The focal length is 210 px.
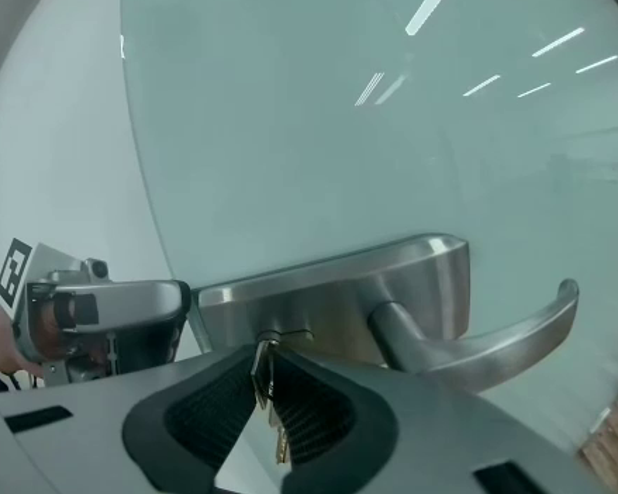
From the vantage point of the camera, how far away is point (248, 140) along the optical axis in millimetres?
111

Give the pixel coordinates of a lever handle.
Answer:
[497,344]

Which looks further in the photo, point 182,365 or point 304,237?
point 304,237

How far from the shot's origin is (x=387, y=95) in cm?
11.0

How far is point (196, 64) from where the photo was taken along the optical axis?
98 millimetres

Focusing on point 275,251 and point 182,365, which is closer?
point 182,365

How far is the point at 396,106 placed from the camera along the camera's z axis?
0.366 feet

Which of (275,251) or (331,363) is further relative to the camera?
(275,251)

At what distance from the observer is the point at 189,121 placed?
4.15 inches

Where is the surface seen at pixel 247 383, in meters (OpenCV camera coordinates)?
(-0.028, 0.069, 0.093)

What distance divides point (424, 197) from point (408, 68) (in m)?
0.082

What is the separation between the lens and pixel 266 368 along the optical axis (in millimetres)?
103

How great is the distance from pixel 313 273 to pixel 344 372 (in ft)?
0.204

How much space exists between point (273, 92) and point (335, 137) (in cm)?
4.5

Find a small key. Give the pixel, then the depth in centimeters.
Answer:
(265, 372), 10.3 centimeters

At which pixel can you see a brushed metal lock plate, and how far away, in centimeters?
(342, 293), 13.0 centimeters

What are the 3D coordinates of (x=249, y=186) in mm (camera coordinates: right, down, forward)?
(-34, -35, 117)

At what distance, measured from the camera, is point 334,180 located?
4.67 inches

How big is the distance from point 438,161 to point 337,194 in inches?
2.66

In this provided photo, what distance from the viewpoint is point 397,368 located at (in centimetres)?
11.1
